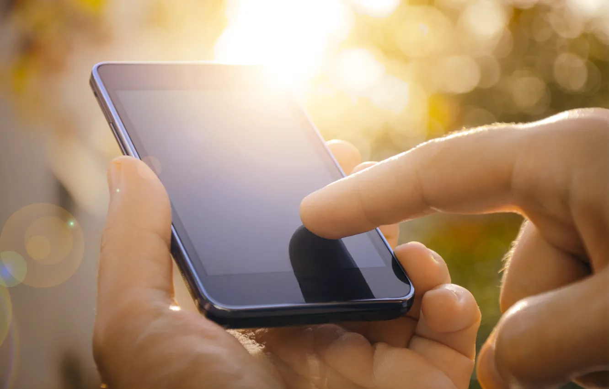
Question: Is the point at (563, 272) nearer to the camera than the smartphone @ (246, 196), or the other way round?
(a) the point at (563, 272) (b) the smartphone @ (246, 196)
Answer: a

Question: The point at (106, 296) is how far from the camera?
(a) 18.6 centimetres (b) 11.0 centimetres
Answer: a

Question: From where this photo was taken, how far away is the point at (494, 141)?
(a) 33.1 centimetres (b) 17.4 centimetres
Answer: b

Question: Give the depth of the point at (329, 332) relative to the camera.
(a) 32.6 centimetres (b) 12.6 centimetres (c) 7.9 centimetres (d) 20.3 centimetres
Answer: d

